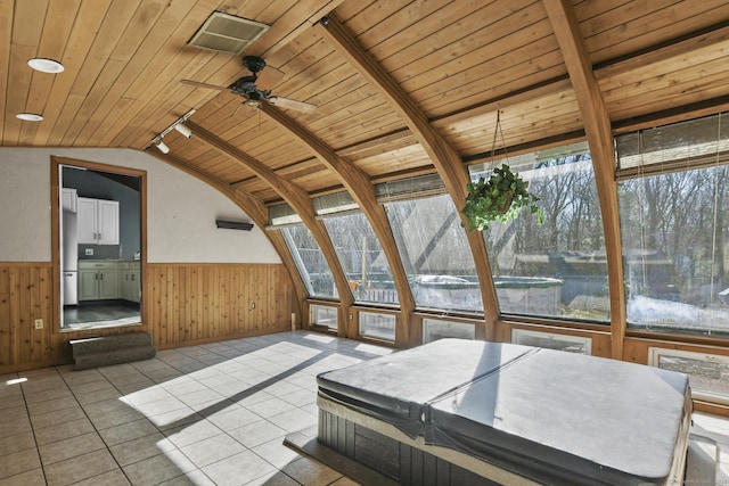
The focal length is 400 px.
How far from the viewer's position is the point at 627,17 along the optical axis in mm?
2611

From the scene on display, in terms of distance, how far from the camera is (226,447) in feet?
10.0

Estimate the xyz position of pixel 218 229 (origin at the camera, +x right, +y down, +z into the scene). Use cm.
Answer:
(-267, -25, 724)

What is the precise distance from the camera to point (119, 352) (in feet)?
18.2

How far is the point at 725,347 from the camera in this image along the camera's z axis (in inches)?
146

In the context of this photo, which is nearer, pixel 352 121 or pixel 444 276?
pixel 352 121

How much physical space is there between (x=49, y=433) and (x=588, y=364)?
14.7ft

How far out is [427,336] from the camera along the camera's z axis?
20.4 feet

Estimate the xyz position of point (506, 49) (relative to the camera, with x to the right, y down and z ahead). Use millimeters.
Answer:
(1087, -1485, 3037)

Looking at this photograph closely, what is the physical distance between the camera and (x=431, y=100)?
12.6 ft

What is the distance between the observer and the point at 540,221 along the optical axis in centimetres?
342

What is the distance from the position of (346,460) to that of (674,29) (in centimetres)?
369

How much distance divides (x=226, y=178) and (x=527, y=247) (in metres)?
5.22

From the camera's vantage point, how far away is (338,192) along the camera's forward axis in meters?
6.35

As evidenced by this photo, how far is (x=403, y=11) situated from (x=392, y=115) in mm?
1368

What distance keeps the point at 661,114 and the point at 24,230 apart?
738 cm

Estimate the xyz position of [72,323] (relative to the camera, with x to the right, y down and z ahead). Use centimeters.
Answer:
(-459, 127, 623)

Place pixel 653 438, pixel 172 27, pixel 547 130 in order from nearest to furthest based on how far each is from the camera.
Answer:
pixel 653 438 → pixel 172 27 → pixel 547 130

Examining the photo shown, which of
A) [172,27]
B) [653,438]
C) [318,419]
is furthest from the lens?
[318,419]

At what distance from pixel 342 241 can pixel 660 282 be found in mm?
4618

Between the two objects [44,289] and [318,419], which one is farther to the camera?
[44,289]

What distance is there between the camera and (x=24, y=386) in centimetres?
451
